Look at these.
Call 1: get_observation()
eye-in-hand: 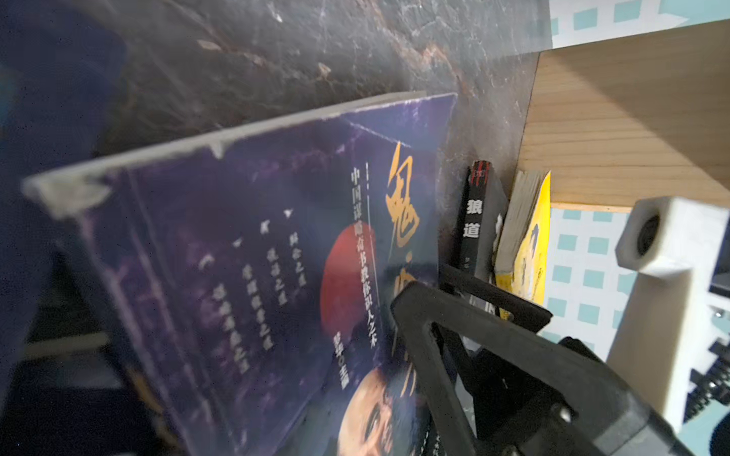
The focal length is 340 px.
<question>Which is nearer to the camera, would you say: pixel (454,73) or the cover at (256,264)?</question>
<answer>the cover at (256,264)</answer>
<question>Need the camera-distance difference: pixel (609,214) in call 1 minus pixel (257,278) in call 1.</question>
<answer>54.3 cm</answer>
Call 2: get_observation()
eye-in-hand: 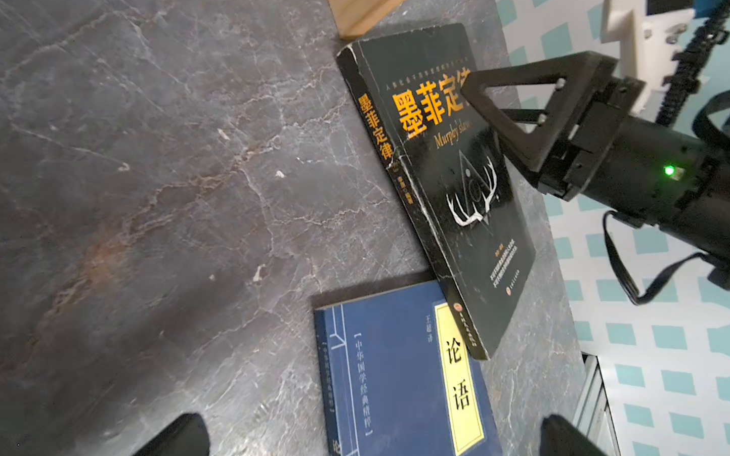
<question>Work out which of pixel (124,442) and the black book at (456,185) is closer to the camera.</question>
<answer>pixel (124,442)</answer>
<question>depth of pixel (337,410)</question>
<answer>16.2 cm</answer>
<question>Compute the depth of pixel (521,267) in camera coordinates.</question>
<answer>30.0 cm</answer>
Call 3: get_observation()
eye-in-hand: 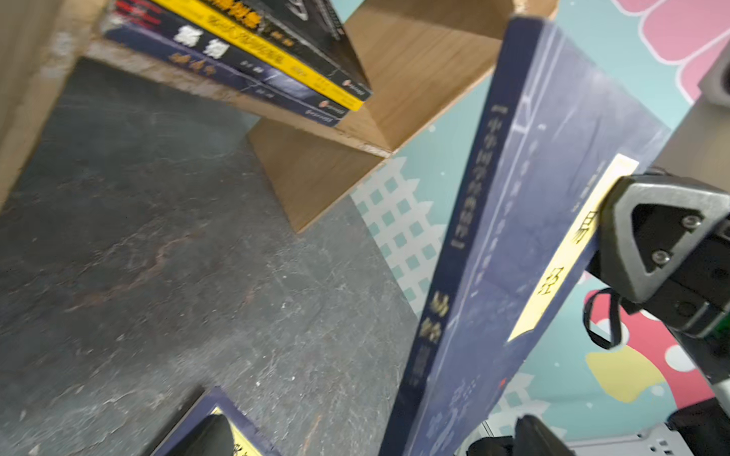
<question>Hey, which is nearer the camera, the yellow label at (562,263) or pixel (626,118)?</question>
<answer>pixel (626,118)</answer>
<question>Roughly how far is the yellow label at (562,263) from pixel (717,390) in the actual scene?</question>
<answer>27.1 cm</answer>
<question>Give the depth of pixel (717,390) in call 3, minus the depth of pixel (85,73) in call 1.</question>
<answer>21.5 cm</answer>
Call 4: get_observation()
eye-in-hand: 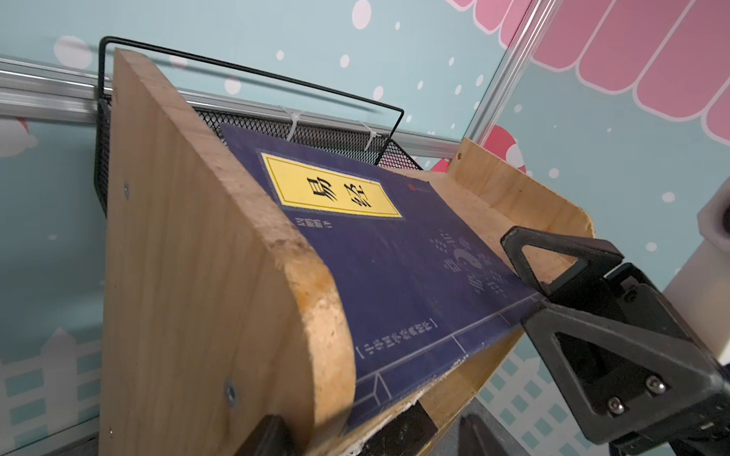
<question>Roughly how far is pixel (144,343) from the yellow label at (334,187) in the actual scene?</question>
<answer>13.0 cm</answer>
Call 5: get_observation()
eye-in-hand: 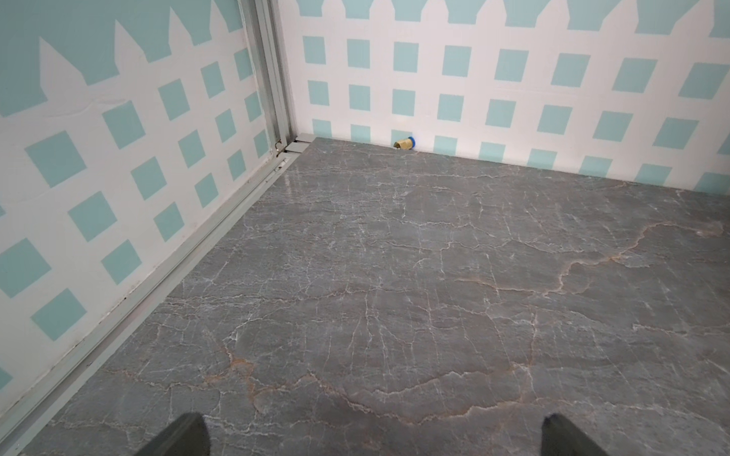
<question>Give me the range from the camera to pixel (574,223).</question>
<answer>31.5 cm</answer>
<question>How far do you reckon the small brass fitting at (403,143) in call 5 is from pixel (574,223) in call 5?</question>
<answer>22.3 cm</answer>
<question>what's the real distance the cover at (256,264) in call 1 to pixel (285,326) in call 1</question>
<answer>2.0 cm</answer>
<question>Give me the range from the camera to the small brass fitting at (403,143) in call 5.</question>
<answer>45.1 cm</answer>
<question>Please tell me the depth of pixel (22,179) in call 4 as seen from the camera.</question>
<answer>29.6 cm</answer>
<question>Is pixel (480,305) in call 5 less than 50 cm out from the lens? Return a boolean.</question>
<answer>true</answer>
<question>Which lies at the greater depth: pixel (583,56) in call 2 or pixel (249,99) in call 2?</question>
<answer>pixel (583,56) in call 2</answer>
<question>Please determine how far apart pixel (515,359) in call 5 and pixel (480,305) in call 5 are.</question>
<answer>4.4 cm</answer>
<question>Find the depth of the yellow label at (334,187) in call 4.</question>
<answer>19.5 cm</answer>
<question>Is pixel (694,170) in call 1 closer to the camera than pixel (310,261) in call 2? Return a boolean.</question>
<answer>false</answer>
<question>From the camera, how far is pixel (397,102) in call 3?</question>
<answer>49.2 cm</answer>
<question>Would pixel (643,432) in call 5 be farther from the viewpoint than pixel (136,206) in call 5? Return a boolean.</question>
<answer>false</answer>
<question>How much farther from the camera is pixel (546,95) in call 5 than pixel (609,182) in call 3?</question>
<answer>24.6 cm</answer>
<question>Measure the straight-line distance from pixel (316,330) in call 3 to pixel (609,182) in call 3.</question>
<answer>43.3 cm</answer>
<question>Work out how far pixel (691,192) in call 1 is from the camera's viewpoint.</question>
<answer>30.7 cm</answer>
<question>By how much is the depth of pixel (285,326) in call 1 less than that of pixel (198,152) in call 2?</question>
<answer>5.4 cm</answer>
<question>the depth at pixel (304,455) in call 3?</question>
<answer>37.8 cm</answer>
